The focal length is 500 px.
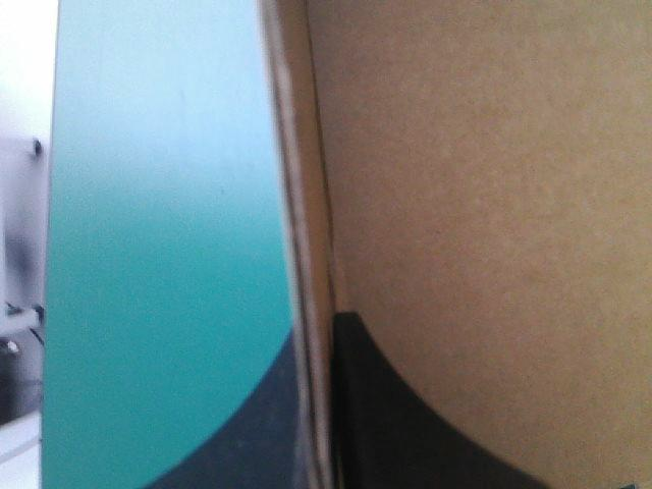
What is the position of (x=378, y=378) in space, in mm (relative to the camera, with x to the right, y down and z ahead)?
(10, 27, 87)

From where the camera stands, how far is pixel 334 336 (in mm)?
106

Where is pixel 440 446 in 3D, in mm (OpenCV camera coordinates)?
(15, 30, 66)

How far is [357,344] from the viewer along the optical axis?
0.10m

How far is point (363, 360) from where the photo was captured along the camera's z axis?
93 mm

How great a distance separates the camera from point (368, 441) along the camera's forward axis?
6.9 centimetres

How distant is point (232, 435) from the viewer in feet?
0.24

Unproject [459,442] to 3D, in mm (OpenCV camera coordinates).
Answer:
(18, 30, 67)

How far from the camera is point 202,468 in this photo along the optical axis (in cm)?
6.4

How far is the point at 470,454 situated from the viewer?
0.06 m

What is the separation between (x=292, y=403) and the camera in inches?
3.15

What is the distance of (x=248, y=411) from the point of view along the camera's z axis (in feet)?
0.26
